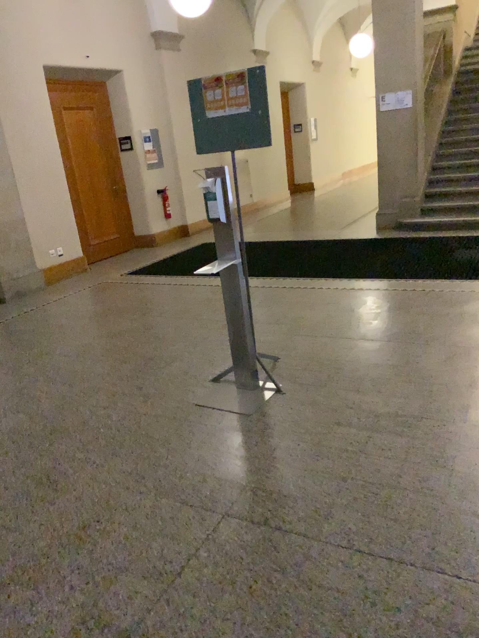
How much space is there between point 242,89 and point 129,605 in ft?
8.09

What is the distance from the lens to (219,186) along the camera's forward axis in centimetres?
283

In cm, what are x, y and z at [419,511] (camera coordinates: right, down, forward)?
(71, 78, 206)

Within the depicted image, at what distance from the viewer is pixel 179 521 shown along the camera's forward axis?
7.14 feet

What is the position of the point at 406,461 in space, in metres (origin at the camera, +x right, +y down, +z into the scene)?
(0.76, 0.67, 2.37)

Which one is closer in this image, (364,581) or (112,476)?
(364,581)

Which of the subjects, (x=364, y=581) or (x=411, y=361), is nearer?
(x=364, y=581)

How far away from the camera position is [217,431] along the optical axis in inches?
111

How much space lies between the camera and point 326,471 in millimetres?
2381

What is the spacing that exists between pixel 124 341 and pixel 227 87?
88.3 inches

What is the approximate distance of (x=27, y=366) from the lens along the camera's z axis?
4.06 metres

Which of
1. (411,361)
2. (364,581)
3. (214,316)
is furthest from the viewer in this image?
(214,316)

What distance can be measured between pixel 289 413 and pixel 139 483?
903 mm

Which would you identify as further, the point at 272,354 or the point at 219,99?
the point at 272,354

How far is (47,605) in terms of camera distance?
72.3 inches

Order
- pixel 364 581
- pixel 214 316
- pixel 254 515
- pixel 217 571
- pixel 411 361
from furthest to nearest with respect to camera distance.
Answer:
pixel 214 316 → pixel 411 361 → pixel 254 515 → pixel 217 571 → pixel 364 581

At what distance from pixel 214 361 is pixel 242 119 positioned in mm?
1651

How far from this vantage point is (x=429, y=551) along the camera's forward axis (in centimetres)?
187

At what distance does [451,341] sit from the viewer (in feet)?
11.7

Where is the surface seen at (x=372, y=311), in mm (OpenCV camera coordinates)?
(1098, -4, 4344)

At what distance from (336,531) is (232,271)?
1.55 metres

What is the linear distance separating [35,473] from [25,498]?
7.6 inches

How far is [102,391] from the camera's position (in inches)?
137
